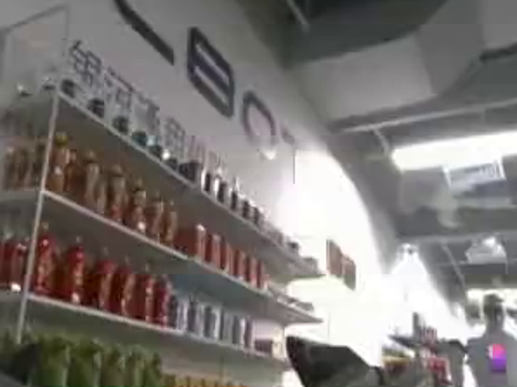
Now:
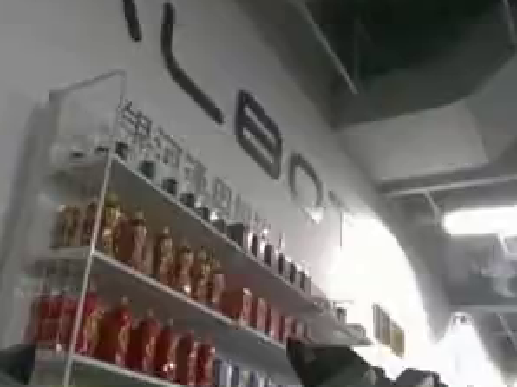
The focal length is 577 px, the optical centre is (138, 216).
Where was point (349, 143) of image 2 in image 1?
[301, 80]
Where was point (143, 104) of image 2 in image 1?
[91, 43]
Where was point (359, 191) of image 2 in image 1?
[312, 129]
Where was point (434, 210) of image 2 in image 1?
[384, 146]
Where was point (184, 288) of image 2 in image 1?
[138, 226]
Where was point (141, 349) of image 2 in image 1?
[97, 287]
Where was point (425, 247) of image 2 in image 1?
[375, 182]
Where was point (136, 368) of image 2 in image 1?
[92, 305]
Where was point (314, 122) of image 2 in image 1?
[266, 60]
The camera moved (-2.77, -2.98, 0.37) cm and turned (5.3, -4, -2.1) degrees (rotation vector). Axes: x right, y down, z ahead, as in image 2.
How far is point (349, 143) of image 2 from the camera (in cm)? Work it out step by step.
In image 1: (301, 80)
Lens distortion: small
Without the rotation = (301, 80) rotated by (-5.3, 4, 2.1) degrees = (346, 140)
Parallax in x = 346 - 349 = -3 px, too small to triangulate
Estimated depth ≈ 501.1 cm
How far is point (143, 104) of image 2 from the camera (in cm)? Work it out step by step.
In image 1: (91, 43)
Lens distortion: small
Without the rotation = (91, 43) rotated by (-5.3, 4, 2.1) degrees = (137, 99)
Parallax in x = 137 - 143 = -6 px, too small to triangulate
Estimated depth ≈ 269.8 cm
